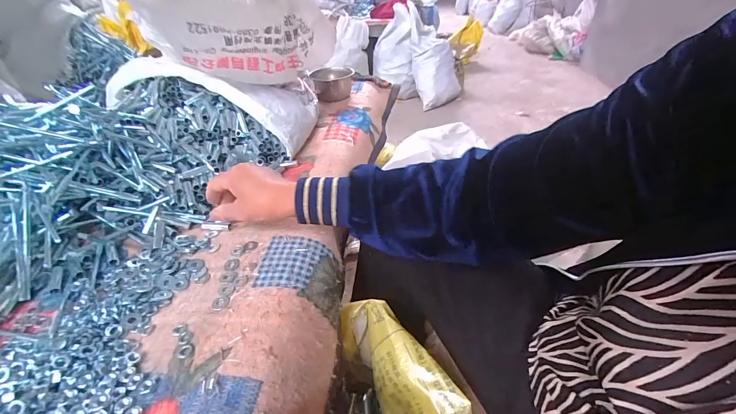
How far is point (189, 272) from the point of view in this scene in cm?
41.5

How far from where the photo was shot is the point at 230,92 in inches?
23.33

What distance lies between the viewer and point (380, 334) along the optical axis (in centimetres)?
44.8

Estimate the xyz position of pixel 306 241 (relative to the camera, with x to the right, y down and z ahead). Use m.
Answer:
(-0.082, 0.046, 0.438)

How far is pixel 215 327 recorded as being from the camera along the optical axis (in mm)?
345

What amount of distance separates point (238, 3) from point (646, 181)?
1.861ft

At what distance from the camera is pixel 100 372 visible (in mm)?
310

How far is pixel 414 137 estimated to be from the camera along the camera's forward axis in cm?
70.3

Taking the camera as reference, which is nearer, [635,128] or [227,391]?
[635,128]

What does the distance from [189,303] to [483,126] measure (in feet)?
6.662

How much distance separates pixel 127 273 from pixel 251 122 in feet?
1.171

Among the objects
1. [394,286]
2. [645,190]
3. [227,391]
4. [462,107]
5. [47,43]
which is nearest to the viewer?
[645,190]

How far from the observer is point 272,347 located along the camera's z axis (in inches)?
12.72

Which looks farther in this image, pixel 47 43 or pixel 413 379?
pixel 47 43

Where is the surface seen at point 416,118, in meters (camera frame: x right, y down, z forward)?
(0.316, -0.580, 2.164)

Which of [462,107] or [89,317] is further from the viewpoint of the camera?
[462,107]

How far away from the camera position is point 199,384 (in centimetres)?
29.6

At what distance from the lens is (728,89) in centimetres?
19.0

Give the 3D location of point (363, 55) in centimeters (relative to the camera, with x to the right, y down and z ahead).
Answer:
(-3.1, -106.7, 232.5)

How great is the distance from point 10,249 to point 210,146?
0.989 ft

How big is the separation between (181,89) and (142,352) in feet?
1.725

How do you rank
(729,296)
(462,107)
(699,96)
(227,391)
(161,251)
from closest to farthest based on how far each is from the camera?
(729,296)
(699,96)
(227,391)
(161,251)
(462,107)

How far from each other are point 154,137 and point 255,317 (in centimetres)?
41.0
